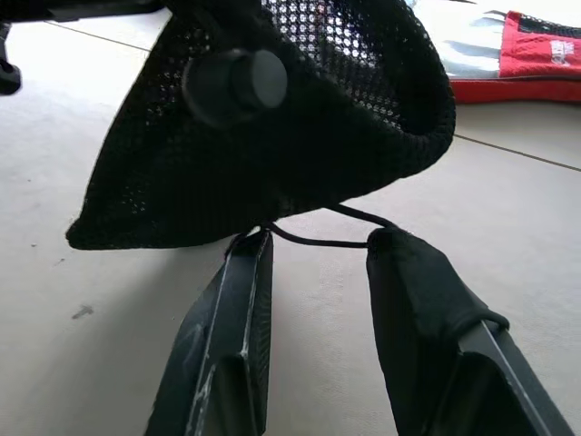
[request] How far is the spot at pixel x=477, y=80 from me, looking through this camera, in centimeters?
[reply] 27.5 centimeters
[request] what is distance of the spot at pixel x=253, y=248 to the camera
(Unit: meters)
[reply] 0.081 meters
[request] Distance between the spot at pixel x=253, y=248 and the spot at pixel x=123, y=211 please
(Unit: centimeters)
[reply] 5.1 centimeters
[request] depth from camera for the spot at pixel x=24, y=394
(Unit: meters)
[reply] 0.132 meters
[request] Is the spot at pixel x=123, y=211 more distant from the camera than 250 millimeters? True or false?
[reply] False
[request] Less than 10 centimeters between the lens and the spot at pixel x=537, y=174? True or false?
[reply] False
